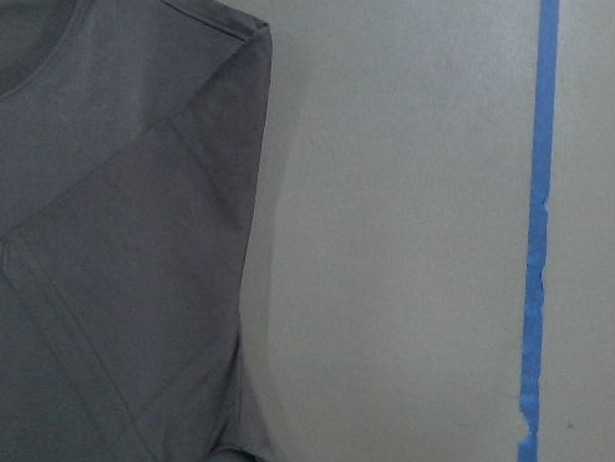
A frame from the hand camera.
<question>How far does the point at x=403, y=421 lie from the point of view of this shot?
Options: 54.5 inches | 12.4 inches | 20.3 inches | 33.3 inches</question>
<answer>12.4 inches</answer>
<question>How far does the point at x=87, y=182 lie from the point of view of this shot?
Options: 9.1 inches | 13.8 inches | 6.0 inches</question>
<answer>13.8 inches</answer>
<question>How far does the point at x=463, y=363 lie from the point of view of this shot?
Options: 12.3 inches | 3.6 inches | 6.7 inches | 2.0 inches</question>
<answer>12.3 inches</answer>
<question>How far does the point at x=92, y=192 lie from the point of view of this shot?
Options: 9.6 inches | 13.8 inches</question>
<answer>13.8 inches</answer>
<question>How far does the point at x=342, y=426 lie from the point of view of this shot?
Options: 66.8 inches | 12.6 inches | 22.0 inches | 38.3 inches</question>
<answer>12.6 inches</answer>
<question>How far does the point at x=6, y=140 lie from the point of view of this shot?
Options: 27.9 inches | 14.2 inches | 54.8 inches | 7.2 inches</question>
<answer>14.2 inches</answer>
